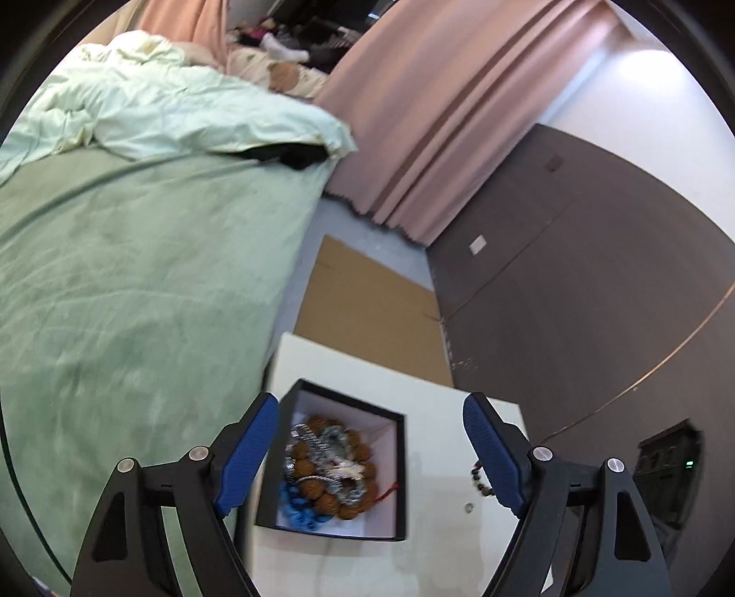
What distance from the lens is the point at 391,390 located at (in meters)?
0.336

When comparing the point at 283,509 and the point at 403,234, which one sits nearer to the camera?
the point at 283,509

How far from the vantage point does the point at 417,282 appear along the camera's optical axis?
5.022 feet

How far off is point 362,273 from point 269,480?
3.846 ft

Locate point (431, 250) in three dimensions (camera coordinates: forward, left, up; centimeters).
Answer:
(178.4, -40.2, 45.2)

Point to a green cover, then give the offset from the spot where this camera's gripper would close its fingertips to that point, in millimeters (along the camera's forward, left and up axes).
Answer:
(128, 285), offset (79, 246, 69)

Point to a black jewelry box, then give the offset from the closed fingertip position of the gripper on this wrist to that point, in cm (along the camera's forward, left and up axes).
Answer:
[398,464], offset (8.5, -2.5, -8.8)

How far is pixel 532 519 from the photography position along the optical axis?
0.047 metres

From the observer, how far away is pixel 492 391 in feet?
3.077

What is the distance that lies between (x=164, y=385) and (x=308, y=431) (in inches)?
5.22

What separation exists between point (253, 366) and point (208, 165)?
1.321 ft

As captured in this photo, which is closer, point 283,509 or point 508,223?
point 283,509

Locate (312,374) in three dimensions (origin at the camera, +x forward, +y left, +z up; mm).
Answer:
(288, 60, -58)

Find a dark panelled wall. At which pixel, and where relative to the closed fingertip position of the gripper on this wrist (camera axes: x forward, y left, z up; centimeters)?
(597, 299), offset (54.7, -71.9, 9.8)

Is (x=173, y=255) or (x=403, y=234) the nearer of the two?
(x=173, y=255)

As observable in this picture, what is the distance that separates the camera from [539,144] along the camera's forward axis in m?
1.125

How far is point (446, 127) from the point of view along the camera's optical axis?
1.178 meters

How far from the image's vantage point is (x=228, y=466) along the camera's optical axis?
6.7 cm

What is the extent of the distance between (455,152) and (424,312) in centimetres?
89.6

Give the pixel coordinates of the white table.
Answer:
(440,560)

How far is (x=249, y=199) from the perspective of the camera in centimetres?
41.8
